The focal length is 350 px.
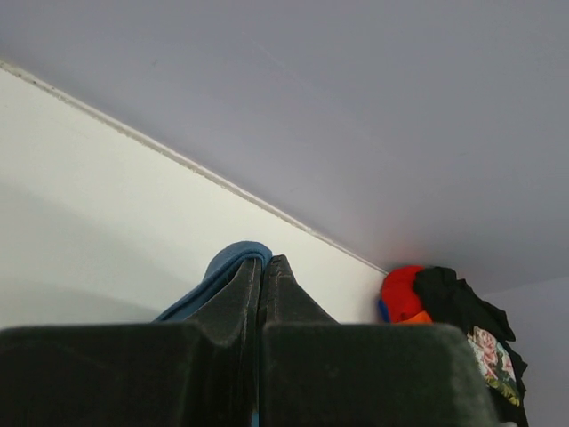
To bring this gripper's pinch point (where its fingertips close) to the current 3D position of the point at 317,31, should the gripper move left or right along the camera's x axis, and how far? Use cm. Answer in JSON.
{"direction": "right", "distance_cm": 4.3}

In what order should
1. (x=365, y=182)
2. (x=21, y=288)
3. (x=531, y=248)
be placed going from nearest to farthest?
(x=21, y=288)
(x=365, y=182)
(x=531, y=248)

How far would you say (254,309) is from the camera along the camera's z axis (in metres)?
0.086

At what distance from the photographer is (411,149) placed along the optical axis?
0.554 m

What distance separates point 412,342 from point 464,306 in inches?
30.92

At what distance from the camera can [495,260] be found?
2.659ft

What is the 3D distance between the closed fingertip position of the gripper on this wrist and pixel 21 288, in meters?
0.361

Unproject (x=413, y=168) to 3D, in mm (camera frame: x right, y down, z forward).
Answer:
(215, -83, 588)

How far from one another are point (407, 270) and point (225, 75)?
58.9cm

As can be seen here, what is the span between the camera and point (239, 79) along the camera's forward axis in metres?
0.474

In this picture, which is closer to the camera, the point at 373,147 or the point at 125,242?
the point at 125,242

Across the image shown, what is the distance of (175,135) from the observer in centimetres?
56.2

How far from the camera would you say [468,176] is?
1.946ft

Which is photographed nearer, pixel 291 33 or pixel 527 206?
pixel 291 33

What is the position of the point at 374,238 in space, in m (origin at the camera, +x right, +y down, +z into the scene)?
(0.194, 0.047, 0.770)

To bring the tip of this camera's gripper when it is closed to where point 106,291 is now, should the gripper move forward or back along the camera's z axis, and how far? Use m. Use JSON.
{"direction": "forward", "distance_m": 0.276}

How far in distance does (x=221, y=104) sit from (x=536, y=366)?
0.910m

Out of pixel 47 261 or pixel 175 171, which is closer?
pixel 47 261

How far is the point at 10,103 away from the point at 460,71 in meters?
0.579

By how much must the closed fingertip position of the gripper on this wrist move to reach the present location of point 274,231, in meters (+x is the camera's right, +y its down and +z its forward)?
(-0.018, 0.008, 0.515)

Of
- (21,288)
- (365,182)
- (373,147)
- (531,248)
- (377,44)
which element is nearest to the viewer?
(21,288)

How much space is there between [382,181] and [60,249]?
498 mm

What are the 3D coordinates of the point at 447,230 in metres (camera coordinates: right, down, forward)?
(0.337, 0.027, 0.726)

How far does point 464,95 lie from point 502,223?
34.5 centimetres

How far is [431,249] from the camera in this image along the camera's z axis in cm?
78.9

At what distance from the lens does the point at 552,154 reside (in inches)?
21.35

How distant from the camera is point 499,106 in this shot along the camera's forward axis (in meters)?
0.480
